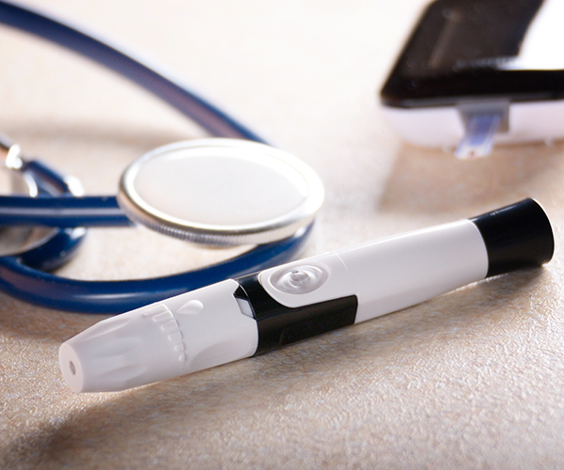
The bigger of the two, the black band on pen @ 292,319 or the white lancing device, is the white lancing device.
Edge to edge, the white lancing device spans 1.6 cm.
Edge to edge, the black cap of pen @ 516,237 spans 1.5 cm.
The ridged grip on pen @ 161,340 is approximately 1.5 cm in width.
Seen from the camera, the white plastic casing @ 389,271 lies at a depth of 21.3 cm.
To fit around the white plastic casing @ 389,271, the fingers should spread 1.6 cm.
